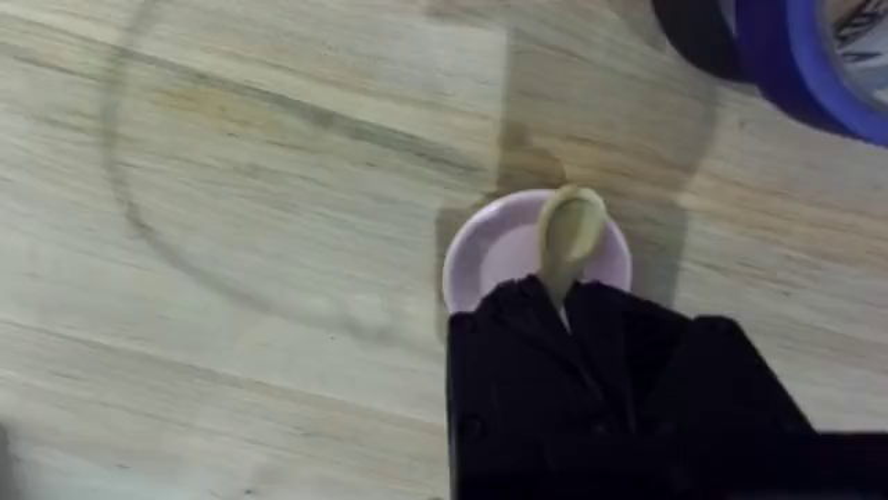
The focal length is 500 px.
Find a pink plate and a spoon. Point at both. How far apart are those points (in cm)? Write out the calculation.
Pink plate: at (489, 253), depth ≈ 21.2 cm
Spoon: at (568, 228), depth ≈ 20.7 cm
Gap in the image plane ≈ 3.3 cm
Depth gap = 21.2 − 20.7 = 0.5 cm
Straight-line distance = √(gap in the image plane² + depth gap²) = √(3.3² + 0.5²) = 3.3 cm
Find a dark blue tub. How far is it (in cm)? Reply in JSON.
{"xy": [790, 63], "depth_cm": 12.5}
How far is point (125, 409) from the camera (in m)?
0.256
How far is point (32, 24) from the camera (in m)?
0.187
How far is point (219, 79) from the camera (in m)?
0.194
